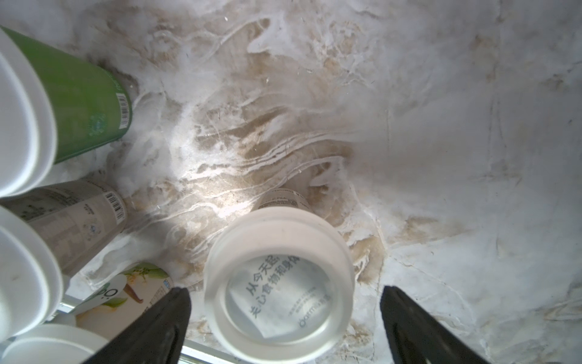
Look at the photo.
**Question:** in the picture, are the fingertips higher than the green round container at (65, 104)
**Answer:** no

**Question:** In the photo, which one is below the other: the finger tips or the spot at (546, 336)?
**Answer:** the spot at (546, 336)

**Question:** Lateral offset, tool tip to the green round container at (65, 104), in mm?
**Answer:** 100 mm to the left

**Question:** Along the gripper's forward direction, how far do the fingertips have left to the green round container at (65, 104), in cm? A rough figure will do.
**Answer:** 3 cm

